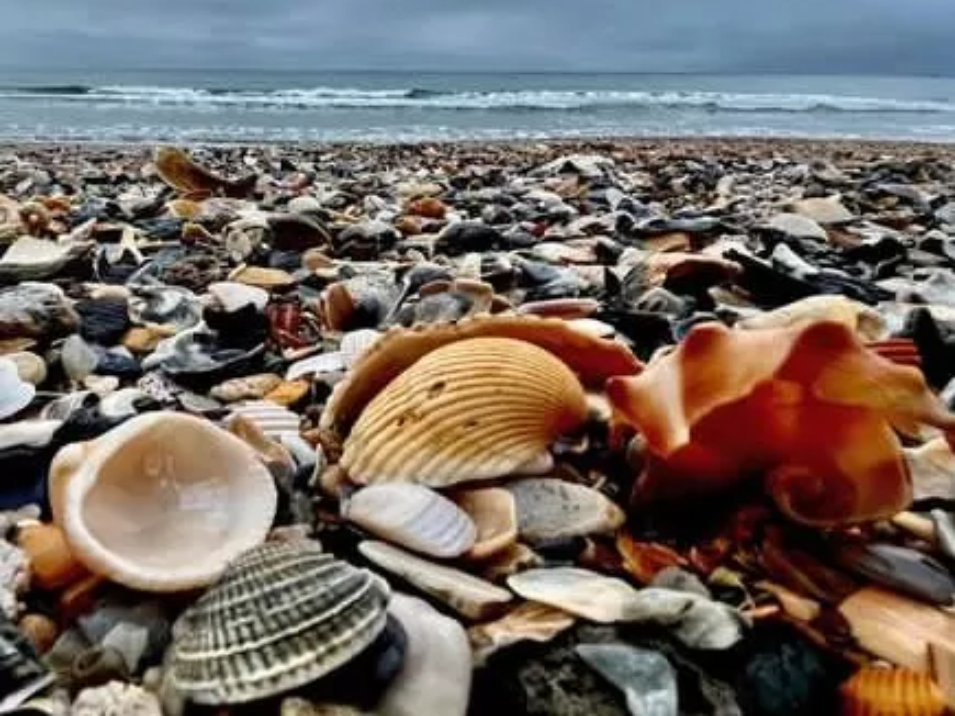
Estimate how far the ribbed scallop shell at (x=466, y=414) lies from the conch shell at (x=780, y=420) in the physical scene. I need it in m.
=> 0.069 m
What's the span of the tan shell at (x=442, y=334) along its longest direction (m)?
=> 0.072 m
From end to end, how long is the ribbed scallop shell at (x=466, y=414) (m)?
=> 0.054 m
